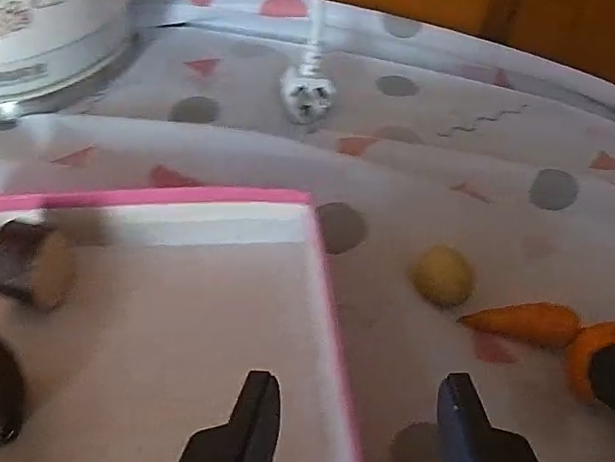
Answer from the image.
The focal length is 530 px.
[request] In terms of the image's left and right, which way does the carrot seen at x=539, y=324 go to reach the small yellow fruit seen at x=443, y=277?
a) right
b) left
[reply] b
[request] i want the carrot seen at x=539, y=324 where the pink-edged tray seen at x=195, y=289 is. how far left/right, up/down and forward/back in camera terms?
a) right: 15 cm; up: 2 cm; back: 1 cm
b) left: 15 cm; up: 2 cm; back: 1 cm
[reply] b
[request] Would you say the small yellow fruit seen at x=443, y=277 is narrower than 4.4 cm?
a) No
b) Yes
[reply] b
